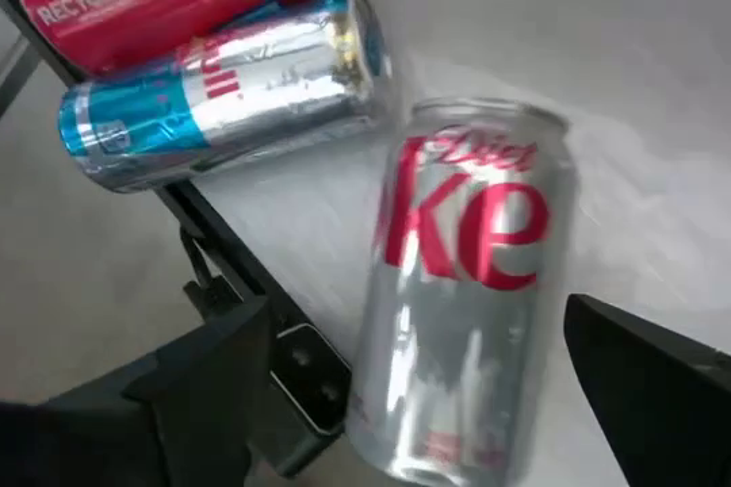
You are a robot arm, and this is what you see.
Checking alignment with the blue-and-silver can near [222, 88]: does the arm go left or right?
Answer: left
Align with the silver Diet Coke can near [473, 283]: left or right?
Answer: right
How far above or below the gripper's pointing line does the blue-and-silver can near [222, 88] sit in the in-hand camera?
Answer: up 52 millimetres
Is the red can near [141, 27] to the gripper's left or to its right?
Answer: left
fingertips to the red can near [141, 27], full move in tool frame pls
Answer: left 107 millimetres / up 75 millimetres / forward 95 millimetres
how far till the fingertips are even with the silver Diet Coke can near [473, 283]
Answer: approx. 19 millimetres
